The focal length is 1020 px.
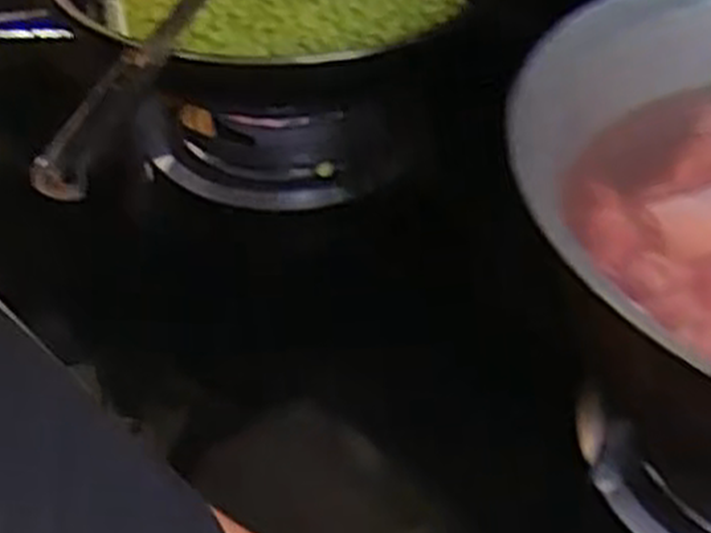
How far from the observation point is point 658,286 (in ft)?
1.591

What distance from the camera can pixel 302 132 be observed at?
0.752m

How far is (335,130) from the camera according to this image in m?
0.752

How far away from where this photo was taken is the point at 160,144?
77.8 cm

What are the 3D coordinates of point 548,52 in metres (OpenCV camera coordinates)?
(0.096, -0.106, 0.519)

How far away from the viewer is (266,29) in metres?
0.725

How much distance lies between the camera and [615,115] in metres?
0.577

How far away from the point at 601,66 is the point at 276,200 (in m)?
0.283

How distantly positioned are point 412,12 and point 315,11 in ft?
0.230

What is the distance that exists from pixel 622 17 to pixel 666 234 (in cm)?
12.9

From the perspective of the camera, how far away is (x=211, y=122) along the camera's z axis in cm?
75.1

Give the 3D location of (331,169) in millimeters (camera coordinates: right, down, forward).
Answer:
(-19, -72, 765)

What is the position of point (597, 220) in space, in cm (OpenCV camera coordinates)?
(12.1, -2.3, 52.1)

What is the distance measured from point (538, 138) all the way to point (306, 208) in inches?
12.57

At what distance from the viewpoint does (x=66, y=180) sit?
0.516 metres

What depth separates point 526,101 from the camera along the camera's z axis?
47.1 centimetres
